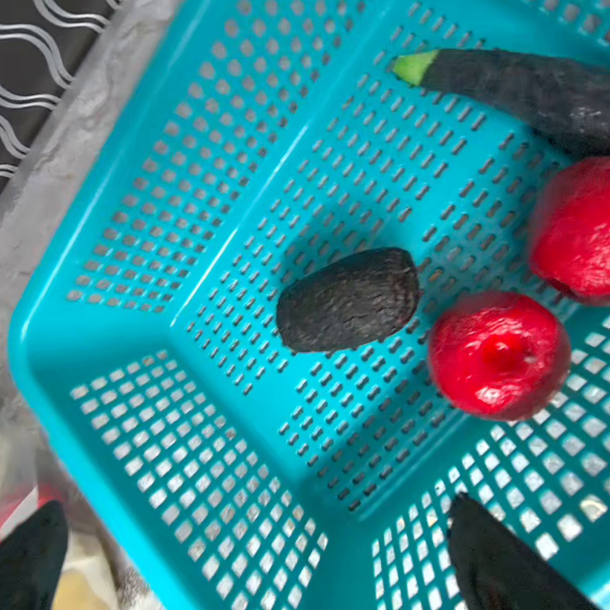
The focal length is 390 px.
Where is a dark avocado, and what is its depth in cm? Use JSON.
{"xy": [350, 307], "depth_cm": 20.6}
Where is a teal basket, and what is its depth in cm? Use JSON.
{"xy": [97, 252], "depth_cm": 21.5}
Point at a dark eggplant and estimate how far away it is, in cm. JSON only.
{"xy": [595, 115], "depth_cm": 18.0}
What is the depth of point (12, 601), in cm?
7.4
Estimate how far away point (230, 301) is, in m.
0.281
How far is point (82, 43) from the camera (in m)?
0.355
